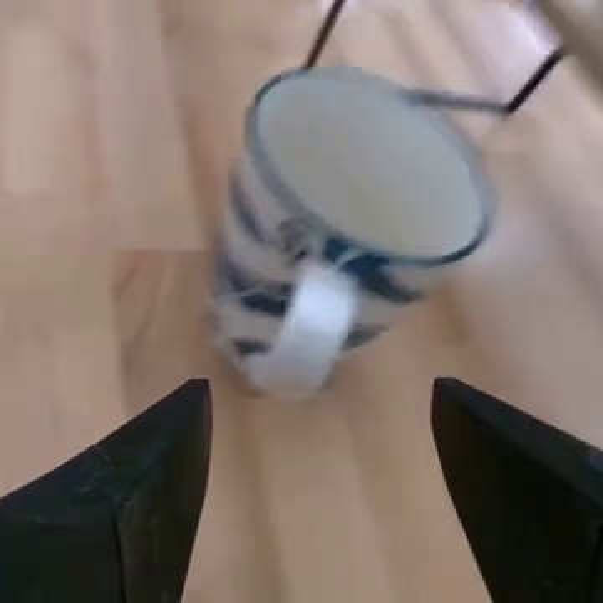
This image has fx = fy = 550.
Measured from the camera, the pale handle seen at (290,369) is 16 cm away.
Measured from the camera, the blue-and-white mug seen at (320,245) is 15 cm away.
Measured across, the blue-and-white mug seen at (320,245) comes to 7 cm.
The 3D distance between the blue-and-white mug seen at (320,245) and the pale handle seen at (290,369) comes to 4 cm.
